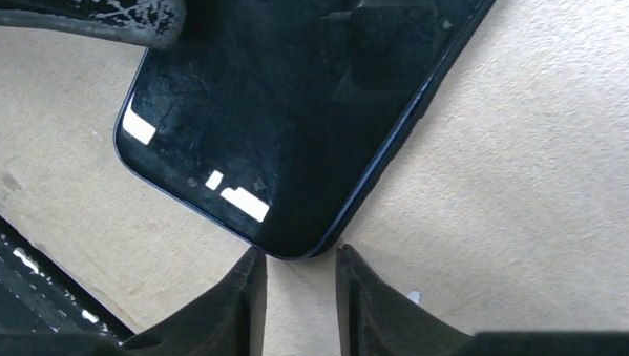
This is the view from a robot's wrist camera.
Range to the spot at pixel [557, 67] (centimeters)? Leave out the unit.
12.4
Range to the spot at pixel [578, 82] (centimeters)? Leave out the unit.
12.4
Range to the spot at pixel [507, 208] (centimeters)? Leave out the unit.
13.6
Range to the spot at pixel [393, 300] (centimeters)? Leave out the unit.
9.5
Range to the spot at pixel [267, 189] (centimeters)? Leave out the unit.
14.6
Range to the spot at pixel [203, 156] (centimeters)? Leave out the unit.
14.8
